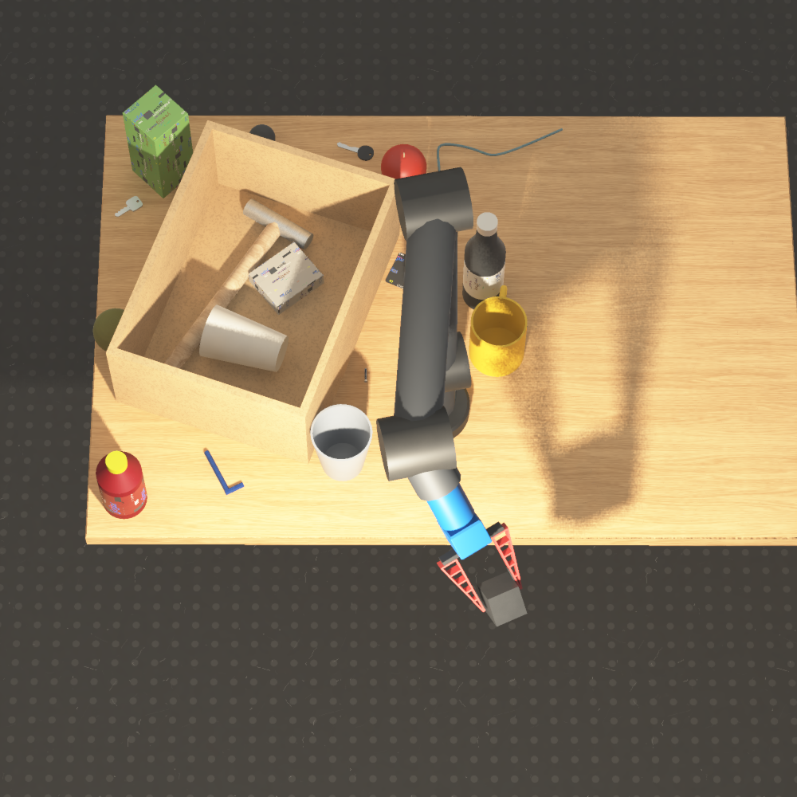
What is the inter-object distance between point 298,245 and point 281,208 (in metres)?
0.08

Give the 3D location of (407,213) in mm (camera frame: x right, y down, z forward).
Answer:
(12, -234, 3562)

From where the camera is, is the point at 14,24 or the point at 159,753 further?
the point at 14,24

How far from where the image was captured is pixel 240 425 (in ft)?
13.24

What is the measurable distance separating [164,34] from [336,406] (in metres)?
1.45

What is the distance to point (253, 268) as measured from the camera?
418.8 cm

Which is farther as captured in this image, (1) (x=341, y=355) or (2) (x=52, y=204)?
(2) (x=52, y=204)

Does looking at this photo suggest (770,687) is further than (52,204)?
No

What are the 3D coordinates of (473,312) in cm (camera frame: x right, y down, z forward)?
(10.8, -12.5, 406.8)

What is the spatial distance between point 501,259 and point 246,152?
41.6 centimetres

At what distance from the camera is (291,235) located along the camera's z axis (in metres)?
4.20

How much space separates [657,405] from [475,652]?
788 mm

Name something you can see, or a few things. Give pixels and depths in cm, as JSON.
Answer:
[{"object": "key", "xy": [131, 206], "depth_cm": 424.9}]

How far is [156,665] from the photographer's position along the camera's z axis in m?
4.73

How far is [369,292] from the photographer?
13.550 ft

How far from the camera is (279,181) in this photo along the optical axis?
4189mm

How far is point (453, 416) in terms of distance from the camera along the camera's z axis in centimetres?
407.5

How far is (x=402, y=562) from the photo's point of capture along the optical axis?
480.5cm
